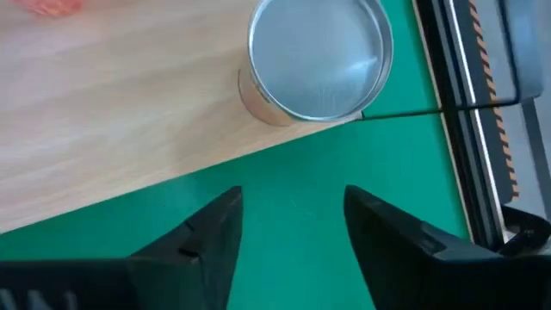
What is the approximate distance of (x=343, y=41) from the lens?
13.9cm

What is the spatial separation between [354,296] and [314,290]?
0.05 meters

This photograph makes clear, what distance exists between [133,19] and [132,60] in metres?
0.03

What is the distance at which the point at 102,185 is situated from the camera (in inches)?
8.22

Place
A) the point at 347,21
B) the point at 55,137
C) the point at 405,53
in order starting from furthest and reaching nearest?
1. the point at 405,53
2. the point at 55,137
3. the point at 347,21

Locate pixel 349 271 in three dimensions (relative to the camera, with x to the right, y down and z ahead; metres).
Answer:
(0.082, 0.128, 0.300)

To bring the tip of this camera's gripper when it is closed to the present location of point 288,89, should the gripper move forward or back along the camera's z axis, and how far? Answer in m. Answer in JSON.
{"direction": "forward", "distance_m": 0.024}

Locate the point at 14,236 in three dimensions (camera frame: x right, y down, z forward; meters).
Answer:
(-0.223, 0.072, 0.238)

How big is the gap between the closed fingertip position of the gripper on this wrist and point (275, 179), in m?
0.17

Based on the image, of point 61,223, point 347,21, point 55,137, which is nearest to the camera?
point 347,21

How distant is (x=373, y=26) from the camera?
14.3 centimetres

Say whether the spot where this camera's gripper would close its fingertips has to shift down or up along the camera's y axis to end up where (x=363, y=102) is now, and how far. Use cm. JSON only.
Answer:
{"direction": "up", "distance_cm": 4.5}

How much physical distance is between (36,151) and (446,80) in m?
0.37

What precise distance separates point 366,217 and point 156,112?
18.0 centimetres

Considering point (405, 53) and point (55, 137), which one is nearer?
point (55, 137)

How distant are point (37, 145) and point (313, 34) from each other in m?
0.21

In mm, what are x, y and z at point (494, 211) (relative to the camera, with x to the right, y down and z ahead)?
(249, 66, 312)

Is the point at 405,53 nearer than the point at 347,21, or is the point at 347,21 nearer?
the point at 347,21

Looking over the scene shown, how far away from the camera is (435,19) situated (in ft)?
0.94

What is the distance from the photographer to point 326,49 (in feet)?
0.45

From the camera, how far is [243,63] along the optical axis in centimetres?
21.7

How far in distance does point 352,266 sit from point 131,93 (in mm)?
270

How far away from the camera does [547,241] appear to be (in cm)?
30.9

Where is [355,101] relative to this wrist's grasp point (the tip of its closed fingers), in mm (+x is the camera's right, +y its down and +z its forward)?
(32, -46, 37)

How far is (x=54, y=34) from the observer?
0.644ft

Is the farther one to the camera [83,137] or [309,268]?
[309,268]

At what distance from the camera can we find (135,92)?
0.21 metres
